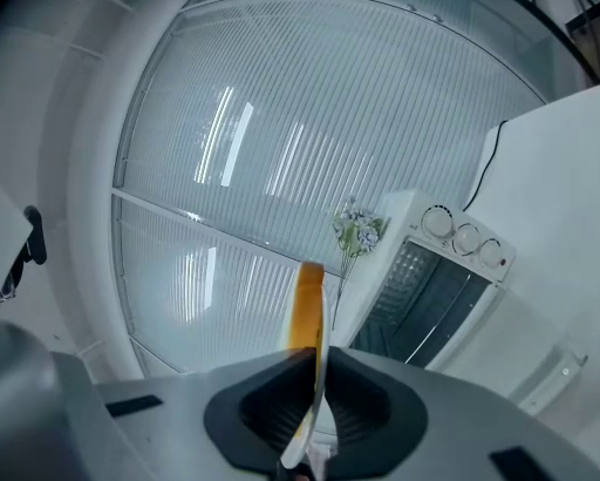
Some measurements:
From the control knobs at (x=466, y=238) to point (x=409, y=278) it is 31.0 centimetres.
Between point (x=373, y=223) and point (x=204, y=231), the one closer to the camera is point (x=373, y=223).
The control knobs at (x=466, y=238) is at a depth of 20.5 centimetres.
